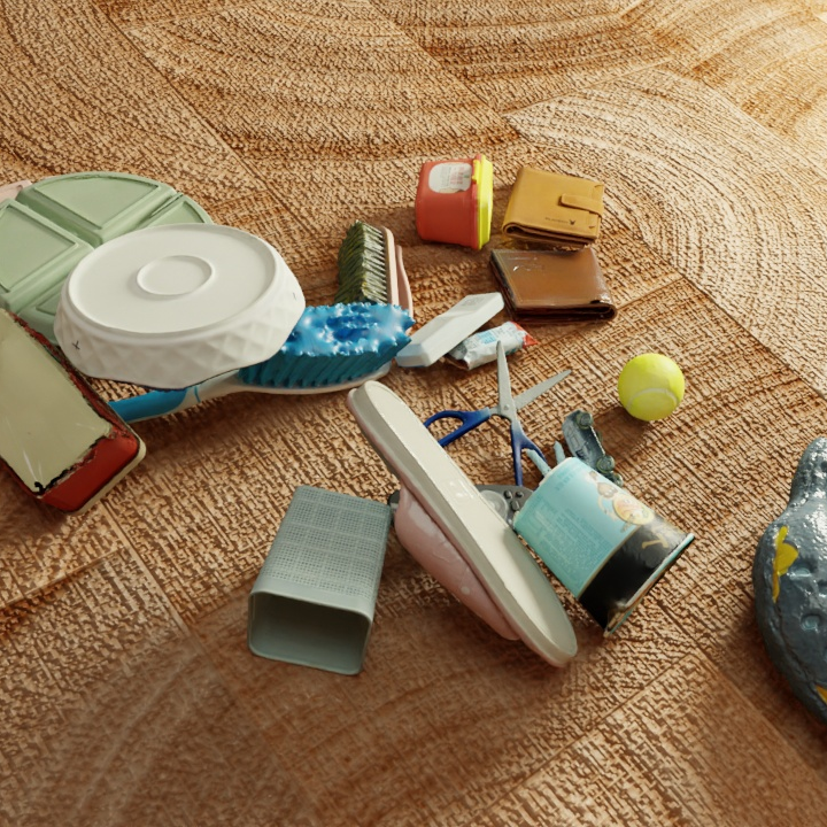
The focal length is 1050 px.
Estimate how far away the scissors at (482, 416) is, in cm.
98.1
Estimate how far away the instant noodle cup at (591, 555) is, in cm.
86.0
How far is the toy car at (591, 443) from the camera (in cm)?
97.2
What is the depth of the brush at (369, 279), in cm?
105.3
